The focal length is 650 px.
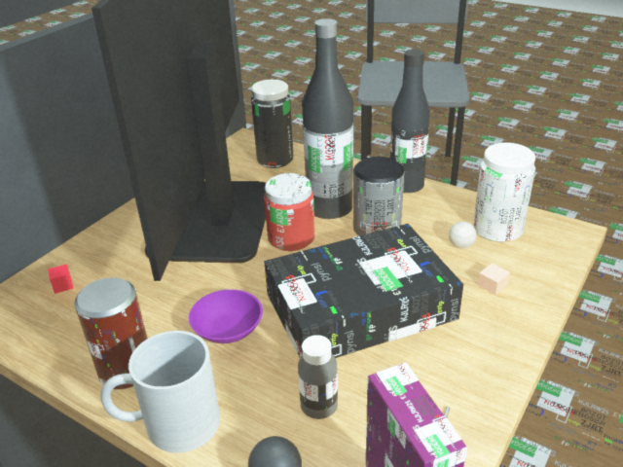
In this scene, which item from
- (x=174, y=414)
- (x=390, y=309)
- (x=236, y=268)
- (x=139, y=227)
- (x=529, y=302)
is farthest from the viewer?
(x=139, y=227)

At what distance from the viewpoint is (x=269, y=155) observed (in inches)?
45.19

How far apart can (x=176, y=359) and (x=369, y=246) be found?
0.982ft

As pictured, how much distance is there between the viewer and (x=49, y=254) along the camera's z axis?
3.216 ft

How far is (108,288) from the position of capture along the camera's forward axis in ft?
2.359

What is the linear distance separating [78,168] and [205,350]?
45.8cm

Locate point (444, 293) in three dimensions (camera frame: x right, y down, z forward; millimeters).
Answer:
(163, 74, 795)

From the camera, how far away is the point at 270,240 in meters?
0.968

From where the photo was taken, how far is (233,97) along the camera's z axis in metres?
1.144

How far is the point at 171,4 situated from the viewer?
0.792m

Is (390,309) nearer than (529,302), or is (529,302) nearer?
(390,309)

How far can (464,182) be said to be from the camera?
2.893 m

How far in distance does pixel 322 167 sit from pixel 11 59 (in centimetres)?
44.7

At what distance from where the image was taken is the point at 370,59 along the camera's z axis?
285.3cm

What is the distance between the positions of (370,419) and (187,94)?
510 mm

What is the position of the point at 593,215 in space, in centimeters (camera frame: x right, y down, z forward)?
(115.4, -7.4, 264.8)

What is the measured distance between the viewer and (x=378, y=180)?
0.913 meters

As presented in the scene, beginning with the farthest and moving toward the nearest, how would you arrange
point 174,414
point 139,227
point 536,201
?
point 536,201
point 139,227
point 174,414

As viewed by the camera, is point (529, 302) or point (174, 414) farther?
point (529, 302)

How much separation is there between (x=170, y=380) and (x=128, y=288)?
11.5 cm

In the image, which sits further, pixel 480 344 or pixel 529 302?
pixel 529 302

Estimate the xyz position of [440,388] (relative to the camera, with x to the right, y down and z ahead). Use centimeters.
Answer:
(14.8, 17.8, 74.3)

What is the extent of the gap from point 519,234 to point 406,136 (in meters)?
0.231
